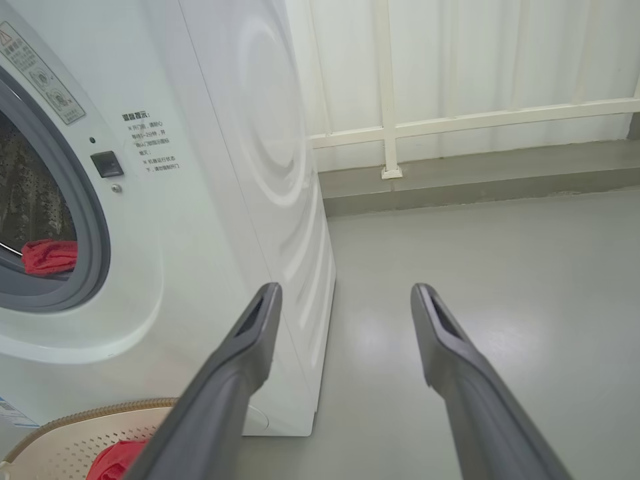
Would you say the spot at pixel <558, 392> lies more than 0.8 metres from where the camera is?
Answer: no
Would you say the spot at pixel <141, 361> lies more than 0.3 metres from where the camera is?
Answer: yes
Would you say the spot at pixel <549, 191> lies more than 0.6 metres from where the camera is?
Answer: yes
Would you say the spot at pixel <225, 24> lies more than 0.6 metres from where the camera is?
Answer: no
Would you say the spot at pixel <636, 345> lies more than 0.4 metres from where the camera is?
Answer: yes
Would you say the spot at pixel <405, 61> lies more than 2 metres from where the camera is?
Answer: no
